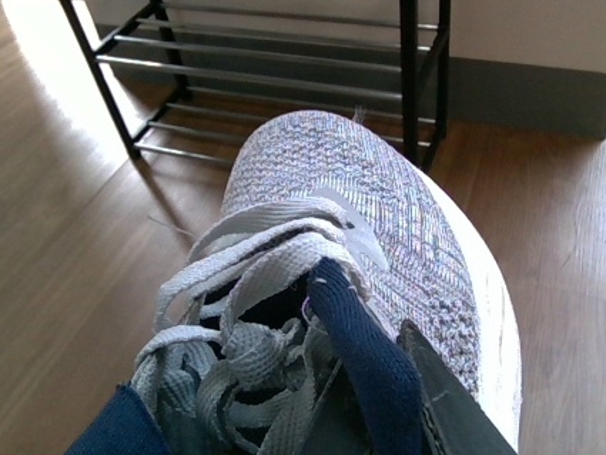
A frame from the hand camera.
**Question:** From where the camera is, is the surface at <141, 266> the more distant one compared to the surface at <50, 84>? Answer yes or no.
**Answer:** No.

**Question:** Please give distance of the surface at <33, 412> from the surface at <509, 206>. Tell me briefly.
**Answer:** About 0.693 m.

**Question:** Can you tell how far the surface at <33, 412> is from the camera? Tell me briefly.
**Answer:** Looks like 0.727 m.

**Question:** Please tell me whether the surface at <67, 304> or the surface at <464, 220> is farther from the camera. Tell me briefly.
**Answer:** The surface at <67, 304>, I'd say.

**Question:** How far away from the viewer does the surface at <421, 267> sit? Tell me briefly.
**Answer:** It's about 0.144 m away.

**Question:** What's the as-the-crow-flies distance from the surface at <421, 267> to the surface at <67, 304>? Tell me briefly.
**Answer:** approx 0.792 m

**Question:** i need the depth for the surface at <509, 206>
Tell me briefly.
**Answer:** Somewhere near 0.817 m.

